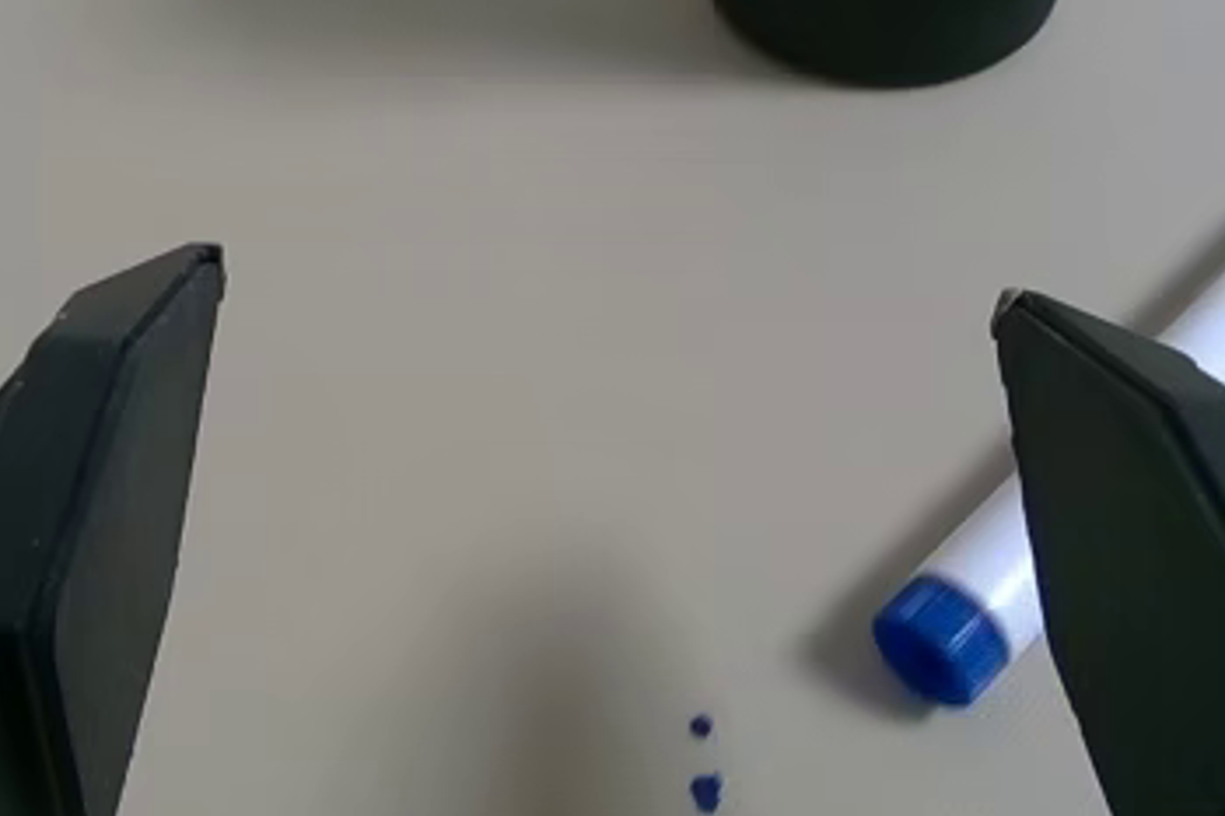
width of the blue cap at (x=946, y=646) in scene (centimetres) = 1.3
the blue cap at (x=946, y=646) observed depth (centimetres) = 15.4
